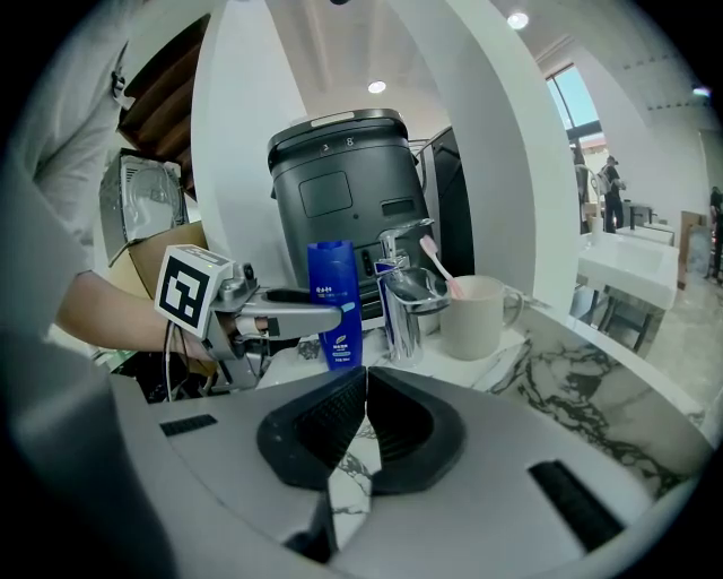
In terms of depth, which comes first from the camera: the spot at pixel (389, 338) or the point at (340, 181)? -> the spot at pixel (389, 338)
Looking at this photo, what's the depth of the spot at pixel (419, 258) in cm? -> around 59.0 cm
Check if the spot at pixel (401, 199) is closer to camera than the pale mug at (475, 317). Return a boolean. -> false
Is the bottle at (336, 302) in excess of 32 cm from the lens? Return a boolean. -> false
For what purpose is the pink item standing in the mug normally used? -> Brushing teeth
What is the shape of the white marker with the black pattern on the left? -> Square
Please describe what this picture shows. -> A wide-angle view past a gripper's dark jaws shows a marble-patterned counter with a blue bottle, a chrome faucet and a pale mug holding a toothbrush, while another gripper reaches in from the left and a large dark container-like object stands behind.
